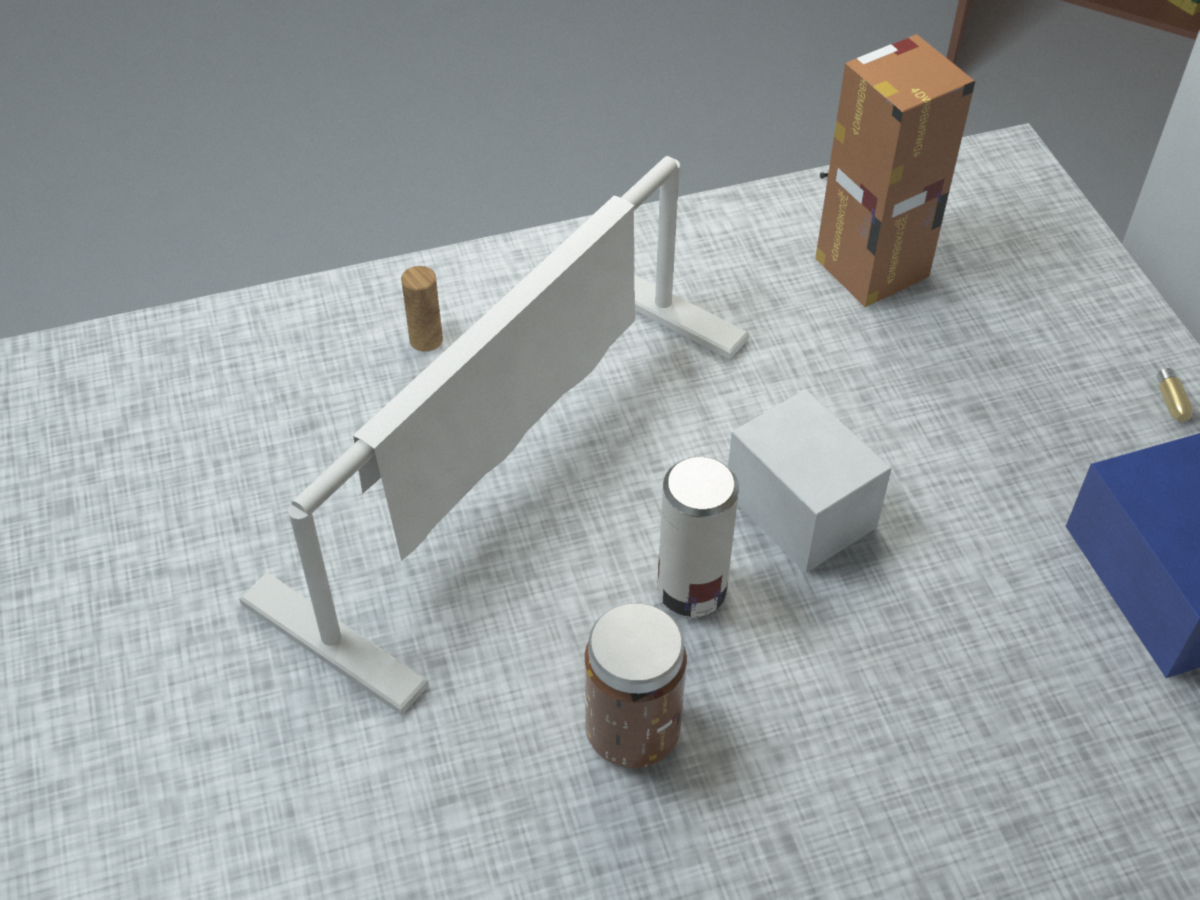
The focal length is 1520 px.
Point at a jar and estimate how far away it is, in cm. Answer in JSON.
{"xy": [634, 685], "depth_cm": 97.9}
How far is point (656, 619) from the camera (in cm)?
100.7
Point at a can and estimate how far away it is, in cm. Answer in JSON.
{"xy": [696, 535], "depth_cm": 106.0}
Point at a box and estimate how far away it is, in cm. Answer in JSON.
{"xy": [807, 479], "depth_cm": 113.3}
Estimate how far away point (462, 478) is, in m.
1.141
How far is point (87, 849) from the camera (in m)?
1.027
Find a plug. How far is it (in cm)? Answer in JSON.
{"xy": [1174, 395], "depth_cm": 126.5}
